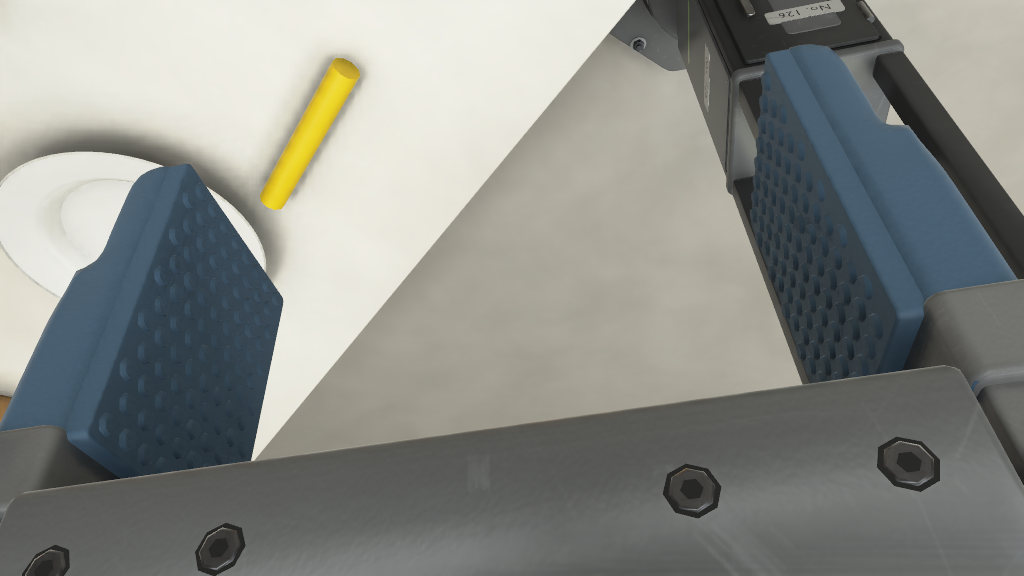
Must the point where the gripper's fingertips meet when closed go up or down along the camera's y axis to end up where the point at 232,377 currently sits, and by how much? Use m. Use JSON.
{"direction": "down", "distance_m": 0.032}

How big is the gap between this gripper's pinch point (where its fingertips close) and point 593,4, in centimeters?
27.6

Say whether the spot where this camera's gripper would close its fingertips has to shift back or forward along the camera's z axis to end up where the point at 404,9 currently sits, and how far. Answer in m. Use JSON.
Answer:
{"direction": "forward", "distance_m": 0.236}

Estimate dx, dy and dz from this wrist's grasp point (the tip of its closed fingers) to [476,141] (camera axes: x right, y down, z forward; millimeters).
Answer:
(-17, -71, 302)

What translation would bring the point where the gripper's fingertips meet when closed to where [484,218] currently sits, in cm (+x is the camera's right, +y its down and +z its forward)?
(-5.3, -12.9, 137.7)

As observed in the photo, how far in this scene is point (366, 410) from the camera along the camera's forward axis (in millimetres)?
2064

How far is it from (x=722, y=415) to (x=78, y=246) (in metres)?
0.512

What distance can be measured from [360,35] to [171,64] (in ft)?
0.338

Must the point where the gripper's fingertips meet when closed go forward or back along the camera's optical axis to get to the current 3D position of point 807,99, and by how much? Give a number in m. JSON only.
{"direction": "back", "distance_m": 0.029}

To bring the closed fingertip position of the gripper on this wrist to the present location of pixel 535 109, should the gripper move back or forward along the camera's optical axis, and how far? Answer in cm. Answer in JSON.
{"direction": "forward", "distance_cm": 28.7}

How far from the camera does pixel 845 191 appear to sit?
0.293 ft

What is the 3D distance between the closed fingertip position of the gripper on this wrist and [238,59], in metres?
0.308

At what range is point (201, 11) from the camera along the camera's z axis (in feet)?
1.186

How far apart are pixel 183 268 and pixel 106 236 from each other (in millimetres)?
416

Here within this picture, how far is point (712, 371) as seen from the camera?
2003mm

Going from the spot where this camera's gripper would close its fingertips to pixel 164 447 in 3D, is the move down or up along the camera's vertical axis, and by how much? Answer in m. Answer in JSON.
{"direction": "down", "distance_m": 0.040}

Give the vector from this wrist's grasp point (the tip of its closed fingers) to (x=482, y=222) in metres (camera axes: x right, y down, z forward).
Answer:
(-0.058, -0.121, 1.386)

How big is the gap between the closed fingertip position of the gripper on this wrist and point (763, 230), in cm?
5.0

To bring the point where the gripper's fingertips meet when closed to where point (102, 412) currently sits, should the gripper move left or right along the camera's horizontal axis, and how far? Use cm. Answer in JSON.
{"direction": "left", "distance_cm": 4.8}

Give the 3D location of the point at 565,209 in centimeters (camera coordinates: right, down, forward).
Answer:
(11.2, -16.4, 150.0)
